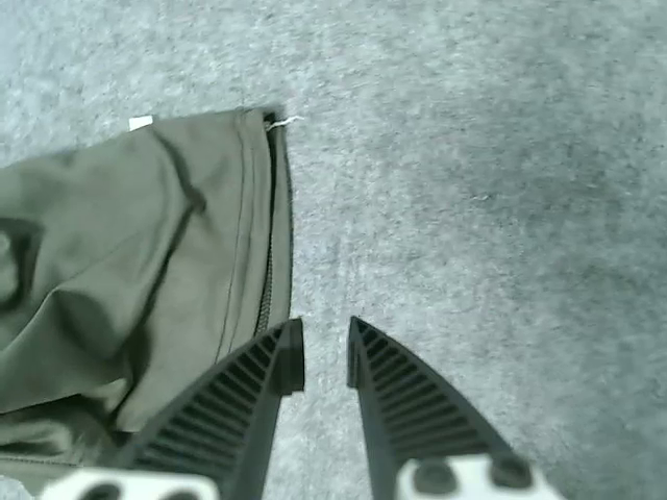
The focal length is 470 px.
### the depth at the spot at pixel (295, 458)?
about 271 mm

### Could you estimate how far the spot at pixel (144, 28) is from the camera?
about 276 mm

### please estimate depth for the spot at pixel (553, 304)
about 253 mm

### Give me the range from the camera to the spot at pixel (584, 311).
about 252 mm

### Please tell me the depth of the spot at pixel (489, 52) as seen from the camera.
about 254 mm

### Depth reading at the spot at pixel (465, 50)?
about 255 mm

